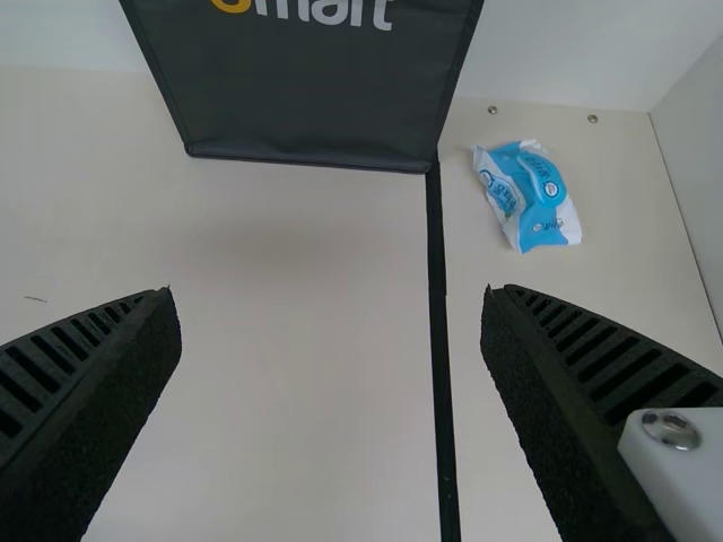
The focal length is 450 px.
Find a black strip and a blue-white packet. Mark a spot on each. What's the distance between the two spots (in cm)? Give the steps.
Black strip: pixel (435, 228), depth ~ 50.6 cm
Blue-white packet: pixel (531, 202), depth ~ 46.1 cm
Offset in the image plane ~ 9.6 cm
Depth offset = 50.6 - 46.1 = 4.5 cm
Straight-line distance = sqrt(offset in the image plane**2 + depth offset**2) = sqrt(9.6**2 + 4.5**2) = 10.6 cm
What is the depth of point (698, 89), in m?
0.527
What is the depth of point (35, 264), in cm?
45.1
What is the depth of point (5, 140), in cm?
51.3
